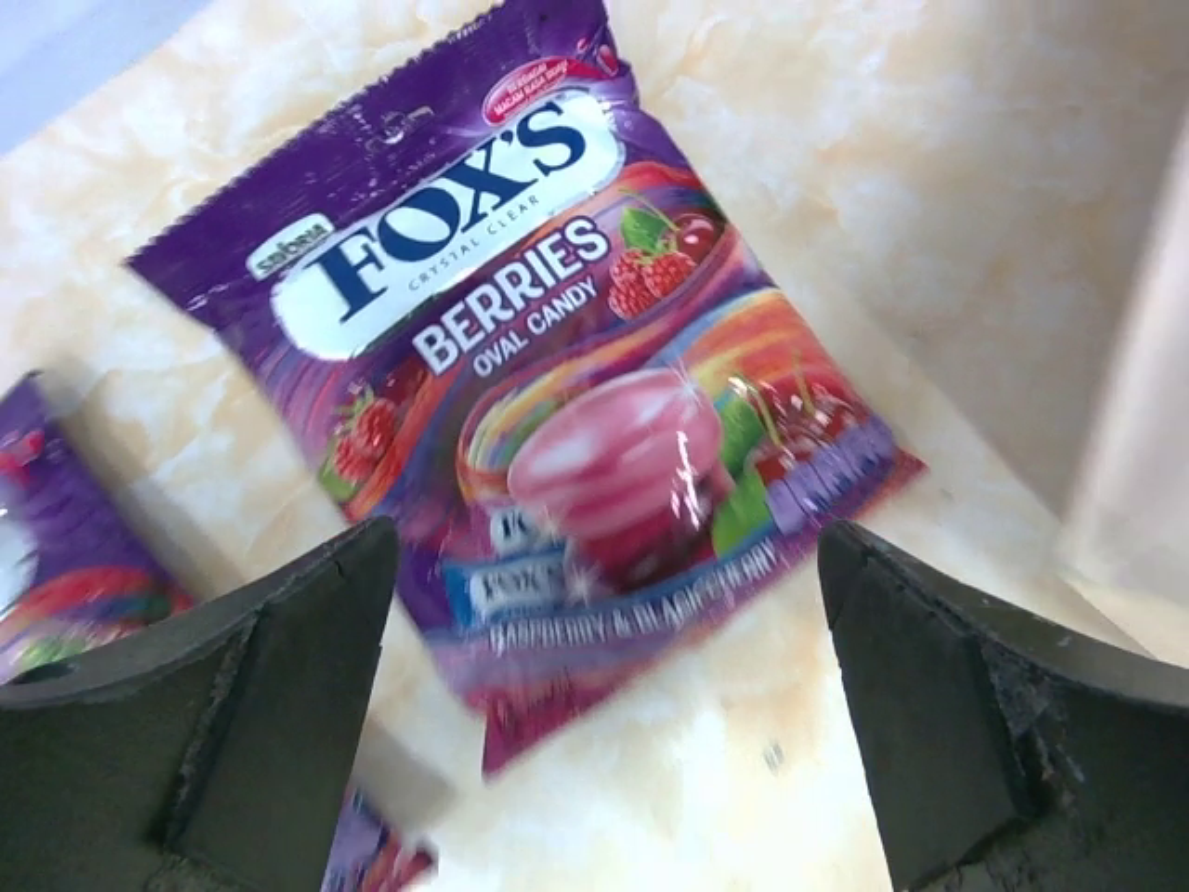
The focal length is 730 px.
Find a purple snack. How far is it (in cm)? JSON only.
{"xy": [500, 335], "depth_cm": 17.4}
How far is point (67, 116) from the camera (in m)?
0.20
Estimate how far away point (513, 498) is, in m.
0.17
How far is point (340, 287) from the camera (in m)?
0.18
